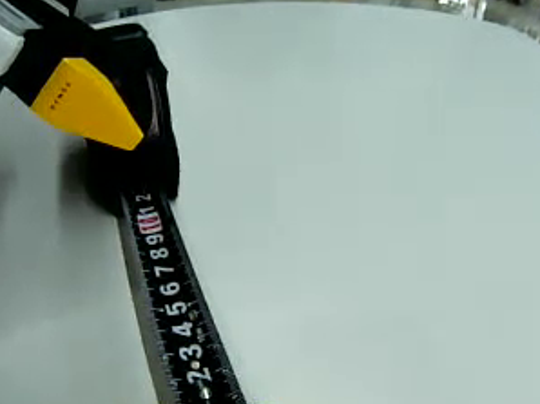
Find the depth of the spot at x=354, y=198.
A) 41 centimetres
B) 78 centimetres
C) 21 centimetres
C) 21 centimetres
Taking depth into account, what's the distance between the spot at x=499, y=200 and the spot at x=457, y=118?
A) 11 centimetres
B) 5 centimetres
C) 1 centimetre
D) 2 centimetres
A) 11 centimetres
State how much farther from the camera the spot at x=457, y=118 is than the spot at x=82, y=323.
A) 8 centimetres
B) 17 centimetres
B) 17 centimetres
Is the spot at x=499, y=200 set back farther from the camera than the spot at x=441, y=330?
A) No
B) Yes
B) Yes
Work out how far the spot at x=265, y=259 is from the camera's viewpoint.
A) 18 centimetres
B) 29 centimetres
A) 18 centimetres
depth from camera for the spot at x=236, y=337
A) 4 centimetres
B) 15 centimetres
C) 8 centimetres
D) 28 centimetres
B) 15 centimetres
